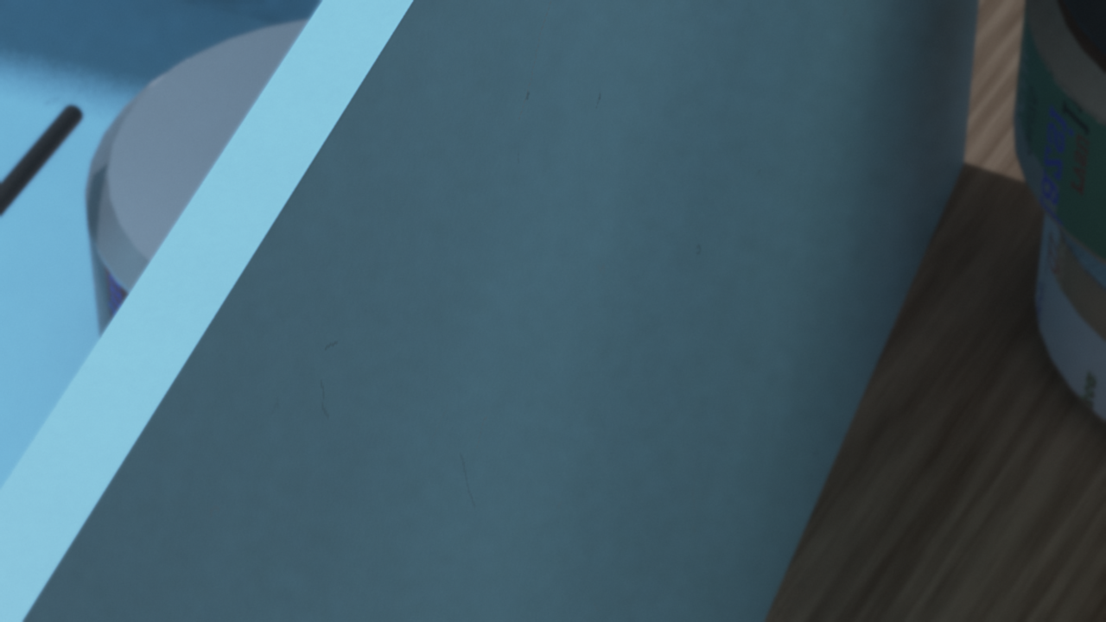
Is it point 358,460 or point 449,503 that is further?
point 449,503

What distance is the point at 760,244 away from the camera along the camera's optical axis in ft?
1.744

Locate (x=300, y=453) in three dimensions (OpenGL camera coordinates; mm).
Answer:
(-23, -13, -356)

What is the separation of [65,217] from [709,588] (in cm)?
16.6

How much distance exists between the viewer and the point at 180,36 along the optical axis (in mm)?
703

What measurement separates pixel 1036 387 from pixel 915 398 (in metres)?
0.020

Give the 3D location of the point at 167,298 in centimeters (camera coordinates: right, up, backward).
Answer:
(-3.3, 0.1, -32.7)

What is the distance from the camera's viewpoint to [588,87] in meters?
0.425

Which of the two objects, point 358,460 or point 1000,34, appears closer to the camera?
point 358,460

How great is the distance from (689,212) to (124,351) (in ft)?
0.566

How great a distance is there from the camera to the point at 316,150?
0.341 metres

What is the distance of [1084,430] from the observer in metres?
0.631

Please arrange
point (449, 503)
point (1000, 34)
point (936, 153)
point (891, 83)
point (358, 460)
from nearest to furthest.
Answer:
point (358, 460), point (449, 503), point (891, 83), point (936, 153), point (1000, 34)

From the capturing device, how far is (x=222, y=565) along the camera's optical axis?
34.2cm

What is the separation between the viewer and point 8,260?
65.8cm

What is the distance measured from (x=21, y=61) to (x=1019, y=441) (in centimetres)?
19.7

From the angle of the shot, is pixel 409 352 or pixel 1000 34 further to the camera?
pixel 1000 34

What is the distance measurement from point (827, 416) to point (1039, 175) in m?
0.051

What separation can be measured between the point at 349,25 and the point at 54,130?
26.4 centimetres

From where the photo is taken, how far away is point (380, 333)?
0.372 meters

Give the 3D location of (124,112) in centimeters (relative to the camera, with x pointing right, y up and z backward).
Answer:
(-7.1, 3.3, -63.5)

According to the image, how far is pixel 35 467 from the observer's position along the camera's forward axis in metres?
0.312

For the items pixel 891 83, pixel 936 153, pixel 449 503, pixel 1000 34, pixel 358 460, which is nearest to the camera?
pixel 358 460
